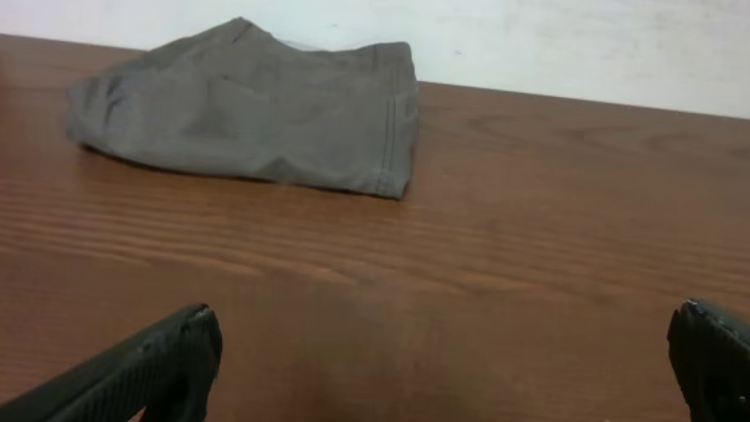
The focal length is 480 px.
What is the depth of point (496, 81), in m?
0.61
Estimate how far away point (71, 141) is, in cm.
40.7
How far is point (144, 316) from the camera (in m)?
0.27
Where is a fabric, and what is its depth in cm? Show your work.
Location: (238, 106)
Opposite edges: (85, 80), (417, 120)
Span in pixels = sqrt((417 - 85)^2 + (120 - 80)^2) = 334 px
Physical span: about 28.3 cm
Depth = focal length * physical span / span in pixels = 480 * 28.3 / 334 = 40.7 cm
